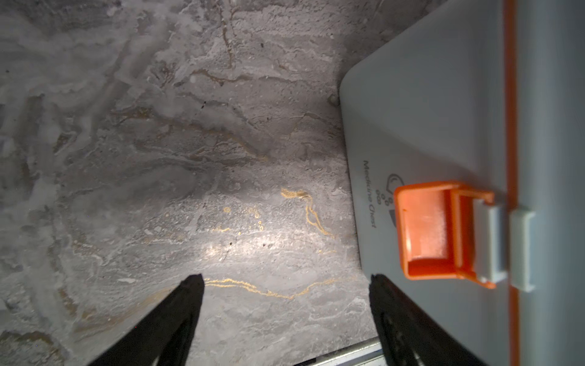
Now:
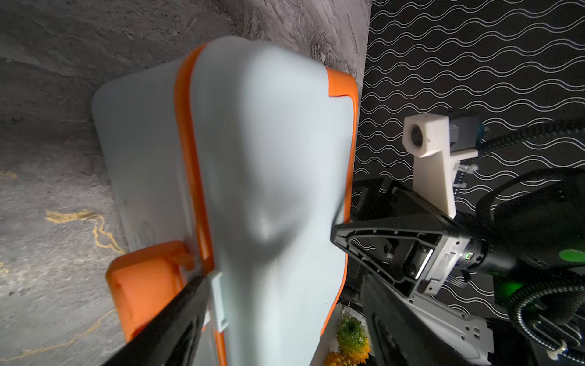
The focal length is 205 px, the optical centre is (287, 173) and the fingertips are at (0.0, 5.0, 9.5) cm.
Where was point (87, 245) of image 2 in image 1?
[302, 219]
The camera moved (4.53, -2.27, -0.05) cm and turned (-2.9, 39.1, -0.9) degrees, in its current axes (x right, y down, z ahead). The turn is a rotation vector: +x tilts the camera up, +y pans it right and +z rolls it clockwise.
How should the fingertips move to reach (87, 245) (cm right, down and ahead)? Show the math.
Same point in image 1: (302, 219)
Lens distortion: small
Without the rotation = (302, 219) rotated by (2.9, -39.1, 0.9) degrees = (144, 215)
Parallax in x = 144 - 87 = 57 px
Pixels from centre = 144 - 287 = -143 px
Depth = (focal length * move right - pixels from centre * move ahead) / parallax = (205 * 4.53 - (-143) * (-0.05)) / 57 = (928.65 - 7.15) / 57 = 921.5 / 57 = 16.2 cm
Right of the camera: about -15.8 cm
Down from the camera: about 5.4 cm
Offset = (right, down, depth) - fingertips = (-15.8, 5.4, 16.2) - (0.0, 5.0, 9.5) = (-15.8, 0.4, 6.7) cm
Would the fingertips close on that exact spot? no
